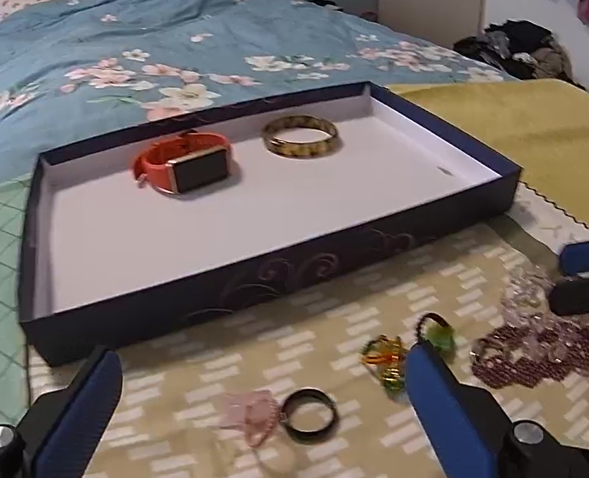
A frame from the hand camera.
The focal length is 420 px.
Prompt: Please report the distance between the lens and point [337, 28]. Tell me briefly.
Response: Seen from the camera, point [337, 28] lies at a depth of 44 in.

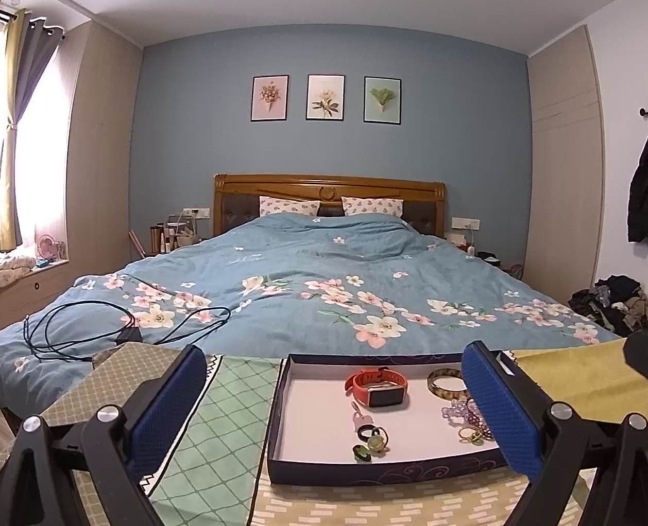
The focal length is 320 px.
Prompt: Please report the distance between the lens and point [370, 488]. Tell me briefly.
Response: Seen from the camera, point [370, 488] lies at a depth of 8 in.

